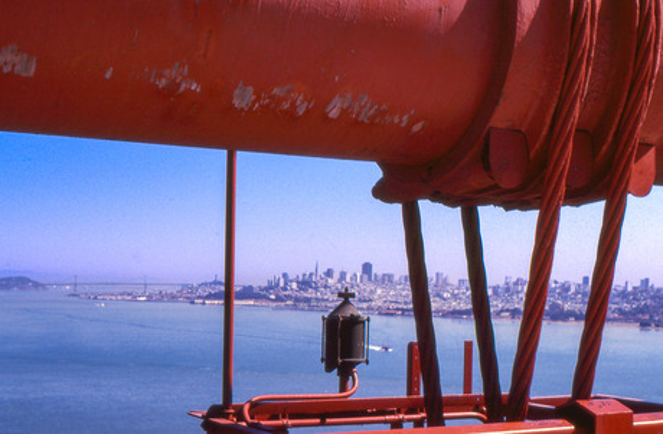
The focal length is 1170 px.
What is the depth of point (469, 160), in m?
3.96
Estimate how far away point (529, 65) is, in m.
3.86
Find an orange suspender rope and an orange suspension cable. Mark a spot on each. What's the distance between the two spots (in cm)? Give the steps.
Orange suspender rope: pixel (423, 315), depth: about 455.0 cm
Orange suspension cable: pixel (482, 313), depth: about 466.2 cm
Offset in the image plane: about 24.5 cm
Depth offset = 466.2 - 455.0 = 11.2 cm
Total distance = sqrt(offset in the image plane^2 + depth offset^2) = sqrt(24.5^2 + 11.2^2) = 26.9 cm
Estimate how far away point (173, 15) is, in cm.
343.7
